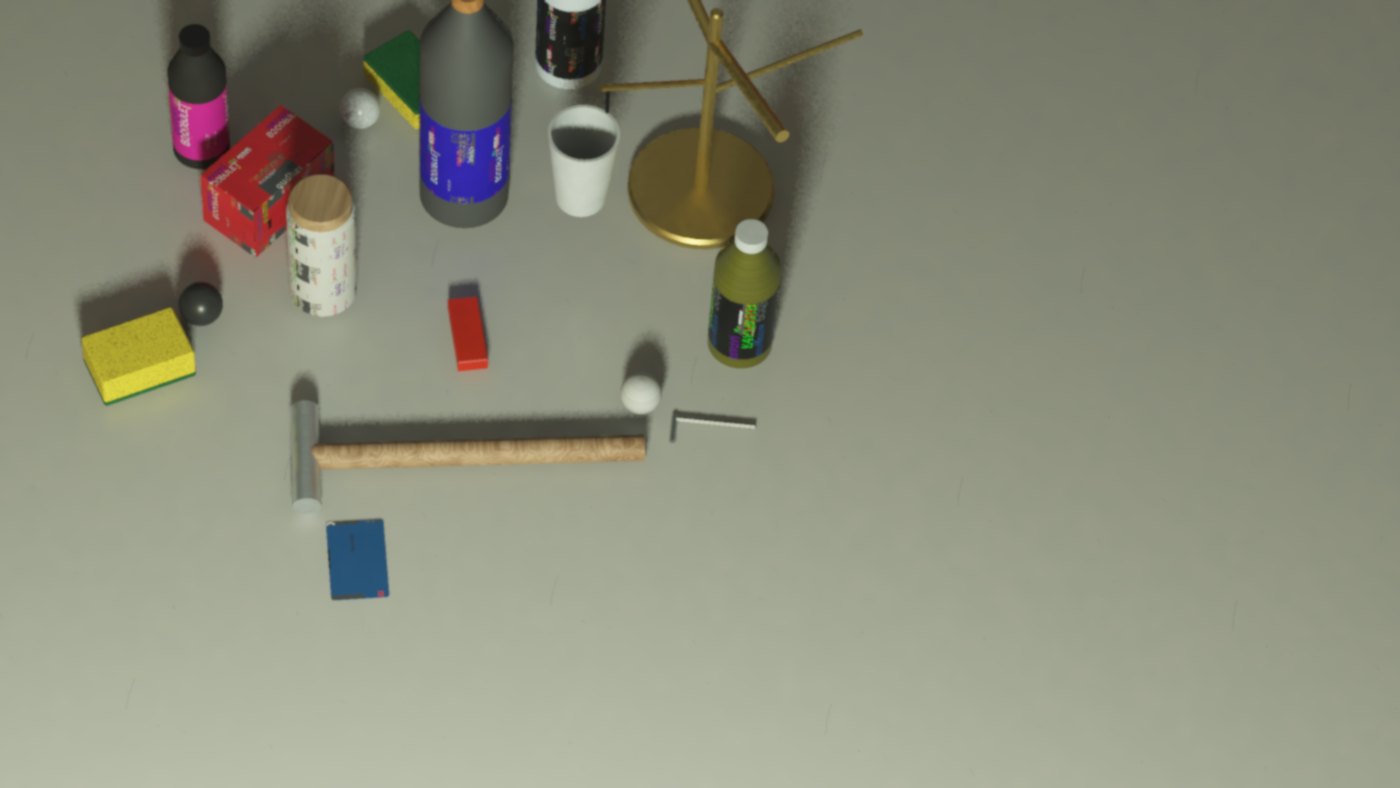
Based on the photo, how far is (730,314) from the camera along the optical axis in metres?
4.125

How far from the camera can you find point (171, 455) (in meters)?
4.101

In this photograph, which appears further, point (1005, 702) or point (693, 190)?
point (693, 190)

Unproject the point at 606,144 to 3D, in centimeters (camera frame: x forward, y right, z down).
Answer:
(415.4, -8.9, -23.7)

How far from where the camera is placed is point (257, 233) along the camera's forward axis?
4207mm

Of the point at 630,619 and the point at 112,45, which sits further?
the point at 112,45

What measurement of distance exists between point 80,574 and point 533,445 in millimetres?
438

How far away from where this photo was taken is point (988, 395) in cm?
419.2

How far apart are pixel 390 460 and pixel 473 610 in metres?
0.172

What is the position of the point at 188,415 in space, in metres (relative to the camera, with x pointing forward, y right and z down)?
(4.128, -0.484, 0.020)

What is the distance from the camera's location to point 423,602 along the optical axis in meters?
4.025

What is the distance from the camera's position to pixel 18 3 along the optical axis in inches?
173.14

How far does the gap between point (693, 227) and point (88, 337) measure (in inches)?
23.59

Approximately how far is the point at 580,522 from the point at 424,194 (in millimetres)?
394

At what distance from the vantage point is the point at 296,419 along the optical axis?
13.461 ft

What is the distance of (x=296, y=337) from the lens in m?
4.185
